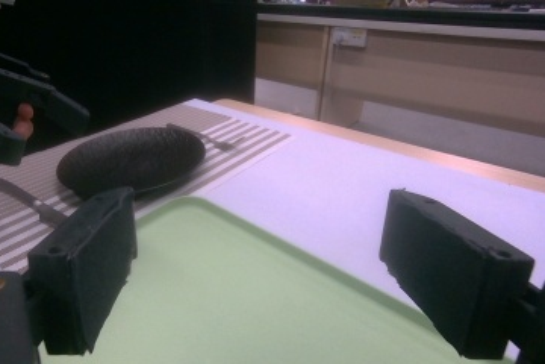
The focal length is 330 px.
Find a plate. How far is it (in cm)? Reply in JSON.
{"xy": [132, 160], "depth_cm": 50.6}
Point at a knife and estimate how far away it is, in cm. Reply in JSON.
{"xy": [21, 199], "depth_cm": 43.1}
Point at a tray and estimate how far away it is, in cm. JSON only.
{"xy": [226, 288], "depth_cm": 29.9}
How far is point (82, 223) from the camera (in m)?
0.08
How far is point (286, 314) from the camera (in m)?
0.28
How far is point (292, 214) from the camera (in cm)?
39.4
